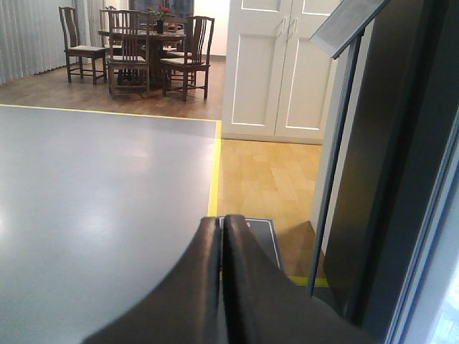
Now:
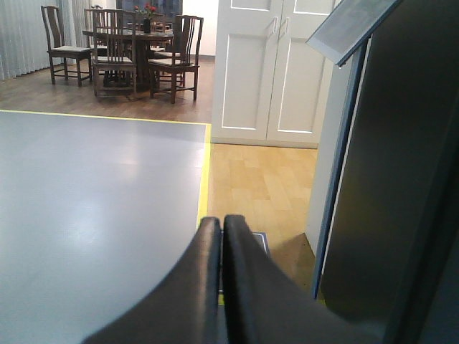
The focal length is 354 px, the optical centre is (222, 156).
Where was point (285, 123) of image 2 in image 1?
[292, 120]
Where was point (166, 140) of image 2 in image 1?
[178, 136]
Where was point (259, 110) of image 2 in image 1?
[267, 107]
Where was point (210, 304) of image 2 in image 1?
on the gripper
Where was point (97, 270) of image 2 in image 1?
[117, 249]
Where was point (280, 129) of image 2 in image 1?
[288, 125]
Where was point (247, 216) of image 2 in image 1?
[255, 205]
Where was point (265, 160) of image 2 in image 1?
[273, 155]
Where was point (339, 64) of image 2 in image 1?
[334, 57]
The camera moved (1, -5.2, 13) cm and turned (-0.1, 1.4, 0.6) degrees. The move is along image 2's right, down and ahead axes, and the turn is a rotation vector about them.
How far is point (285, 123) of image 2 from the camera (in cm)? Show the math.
Match in image 1: (292, 120)
Lens distortion: small
Corrected for the turn = (292, 120) rotated by (0.1, -1.4, -0.6) degrees = (283, 119)
Shift in y = 119 - 123 = -4 px, too small to triangulate
Estimated depth ≈ 307.2 cm
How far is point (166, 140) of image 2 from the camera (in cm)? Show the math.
Match in image 1: (178, 136)
Lens distortion: small
Corrected for the turn = (178, 136) rotated by (0.1, -1.4, -0.6) degrees = (169, 136)
Shift in y = 136 - 140 = -4 px, too small to triangulate
Estimated depth ≈ 308.1 cm
